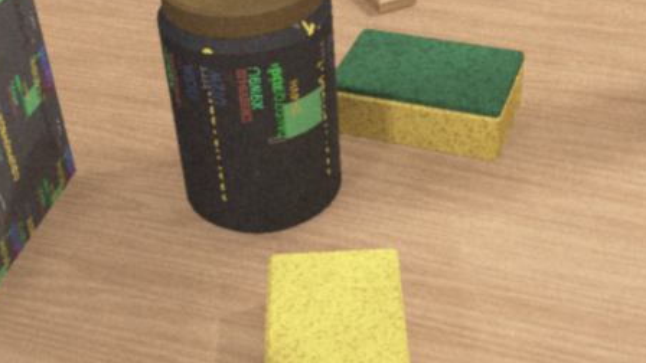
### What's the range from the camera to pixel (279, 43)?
482 millimeters.

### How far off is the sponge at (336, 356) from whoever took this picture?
442 millimeters.

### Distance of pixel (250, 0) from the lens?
478 millimeters.

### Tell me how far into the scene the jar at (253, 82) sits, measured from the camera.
489 millimeters.

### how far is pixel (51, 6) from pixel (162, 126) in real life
194 millimeters.

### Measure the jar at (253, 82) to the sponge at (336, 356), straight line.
136 millimeters.

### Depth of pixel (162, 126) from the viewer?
641 millimeters.

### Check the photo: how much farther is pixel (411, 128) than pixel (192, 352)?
107 millimeters.

